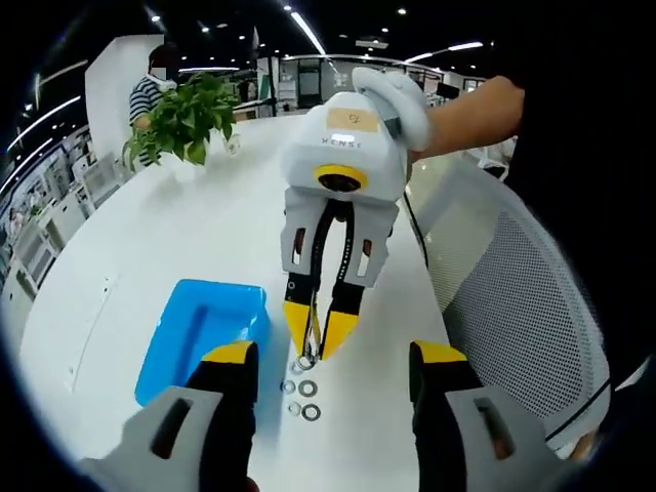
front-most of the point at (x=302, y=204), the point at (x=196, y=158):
point at (x=302, y=204)
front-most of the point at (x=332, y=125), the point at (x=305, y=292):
point at (x=332, y=125)
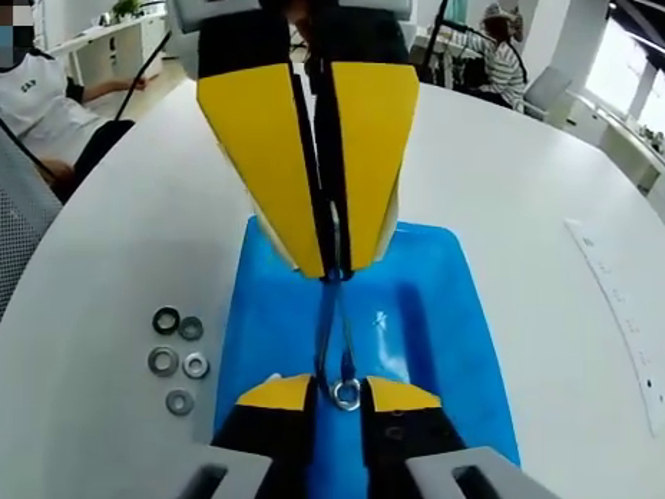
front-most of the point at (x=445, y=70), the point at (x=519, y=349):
point at (x=519, y=349)
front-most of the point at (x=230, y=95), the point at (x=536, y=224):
point at (x=230, y=95)
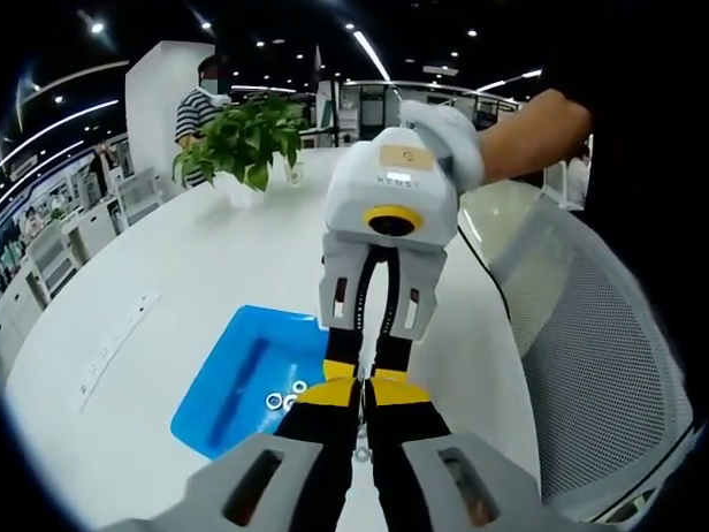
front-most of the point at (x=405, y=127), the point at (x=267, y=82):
point at (x=405, y=127)
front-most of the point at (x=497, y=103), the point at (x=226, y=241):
point at (x=226, y=241)
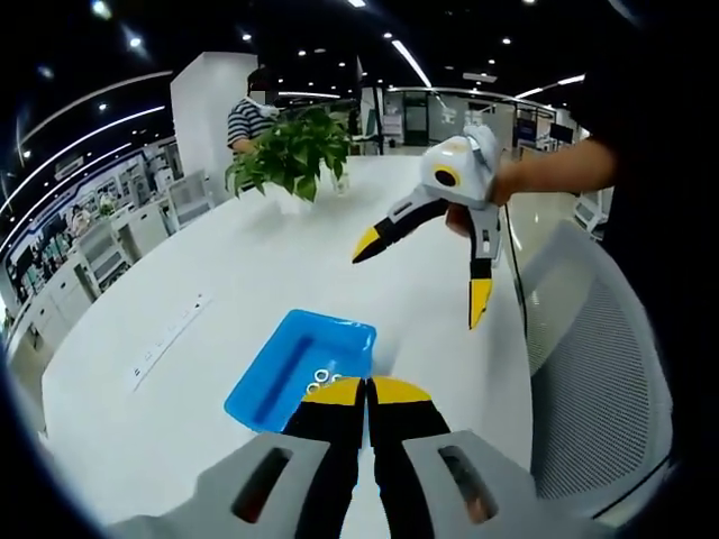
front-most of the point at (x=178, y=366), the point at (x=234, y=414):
point at (x=234, y=414)
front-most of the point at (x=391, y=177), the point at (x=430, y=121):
point at (x=391, y=177)
